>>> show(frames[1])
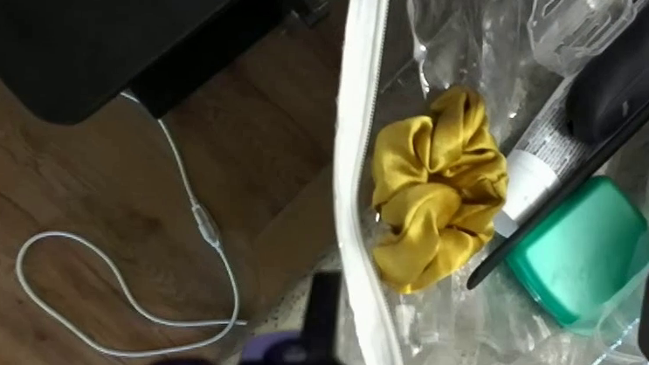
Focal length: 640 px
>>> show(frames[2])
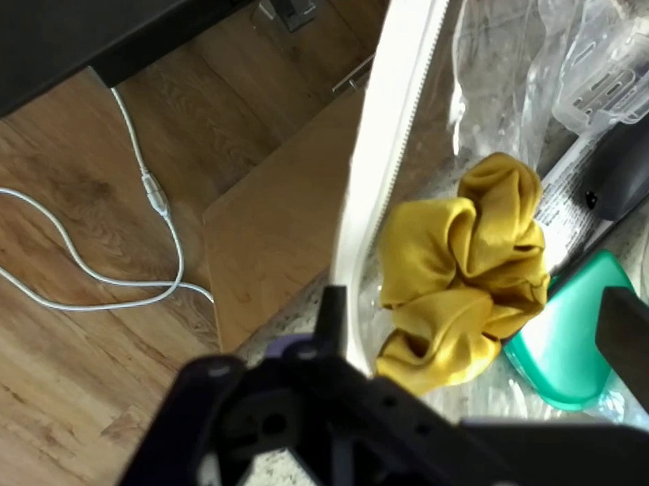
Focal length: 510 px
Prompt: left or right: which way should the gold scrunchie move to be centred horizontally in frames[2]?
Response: left

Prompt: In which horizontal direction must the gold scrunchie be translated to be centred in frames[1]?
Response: left

